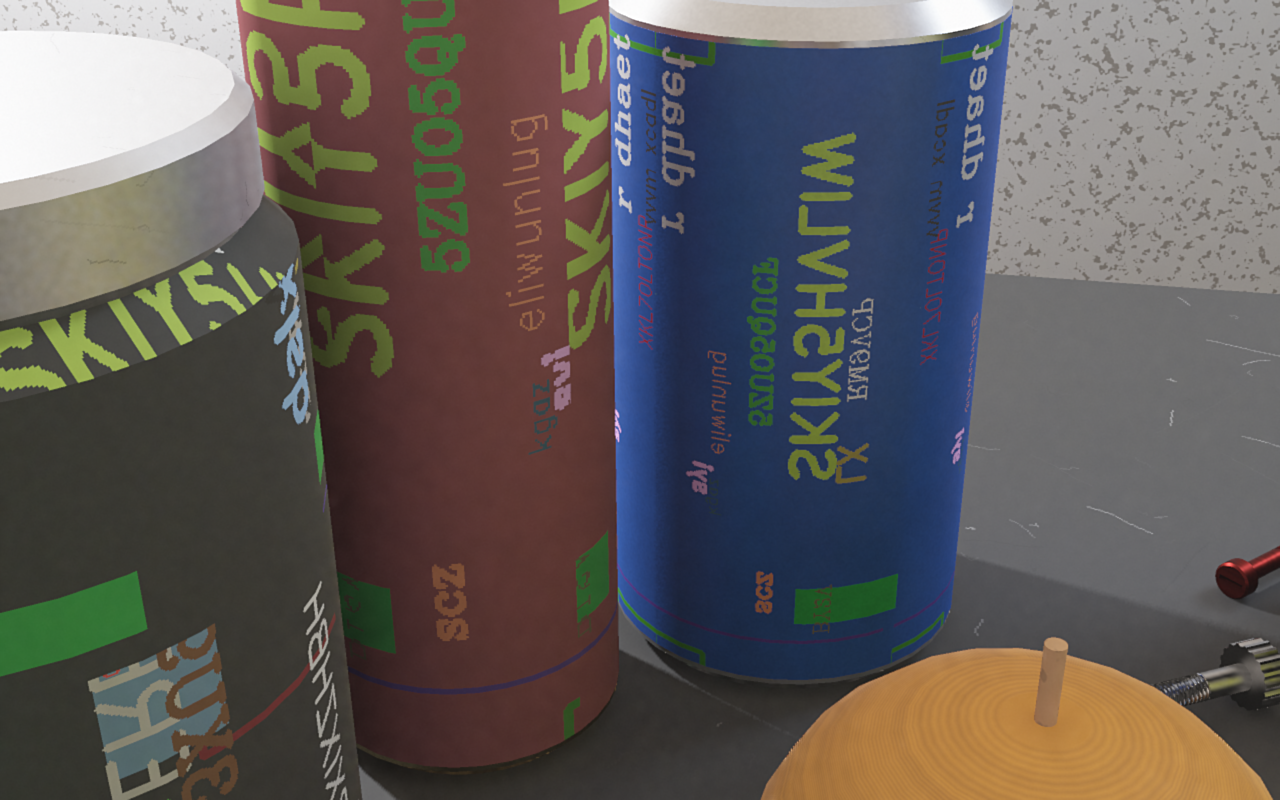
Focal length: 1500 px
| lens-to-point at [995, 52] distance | 23 cm |
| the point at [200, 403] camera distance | 16 cm |
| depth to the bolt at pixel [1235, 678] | 26 cm |
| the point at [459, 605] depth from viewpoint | 23 cm |
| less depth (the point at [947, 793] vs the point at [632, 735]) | the point at [947, 793] |
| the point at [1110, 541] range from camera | 32 cm |
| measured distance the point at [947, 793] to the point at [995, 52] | 12 cm |
